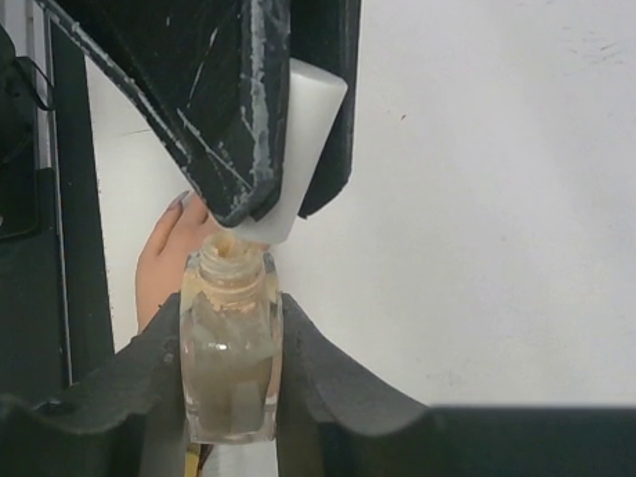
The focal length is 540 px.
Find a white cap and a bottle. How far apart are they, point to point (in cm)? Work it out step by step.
White cap: pixel (317, 91), depth ≈ 8.8 cm
Bottle: pixel (231, 303), depth ≈ 11.0 cm
Offset across the image ≈ 3.9 cm
Depth offset = 11.0 − 8.8 = 2.2 cm
Total distance = √(offset across the image² + depth offset²) = √(3.9² + 2.2²) = 4.5 cm
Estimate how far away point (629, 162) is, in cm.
43.3
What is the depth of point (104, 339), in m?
0.398
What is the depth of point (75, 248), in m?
0.435
